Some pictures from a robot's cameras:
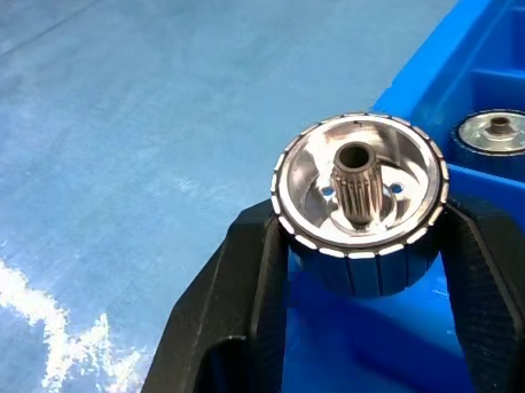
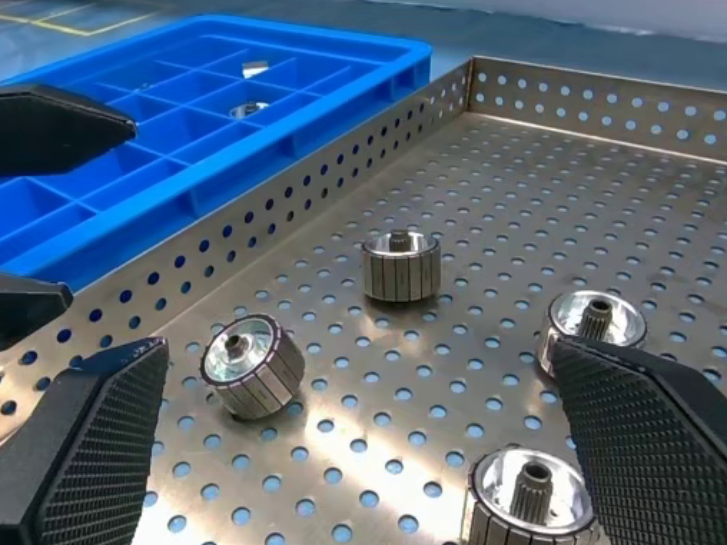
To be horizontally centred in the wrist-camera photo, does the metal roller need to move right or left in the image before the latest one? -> left
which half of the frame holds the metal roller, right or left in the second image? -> left
